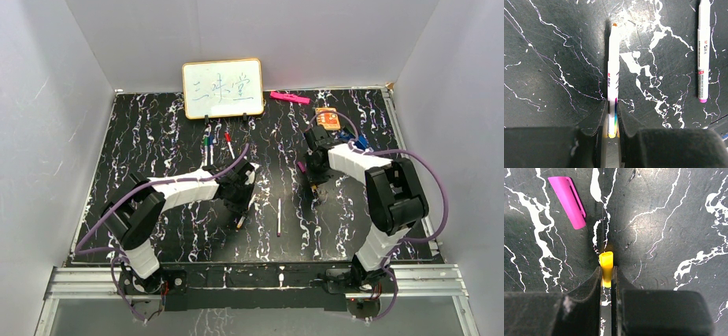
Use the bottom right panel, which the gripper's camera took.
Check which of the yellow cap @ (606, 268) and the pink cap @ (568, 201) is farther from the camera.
The yellow cap.
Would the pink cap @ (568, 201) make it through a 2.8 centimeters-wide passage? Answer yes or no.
Yes.
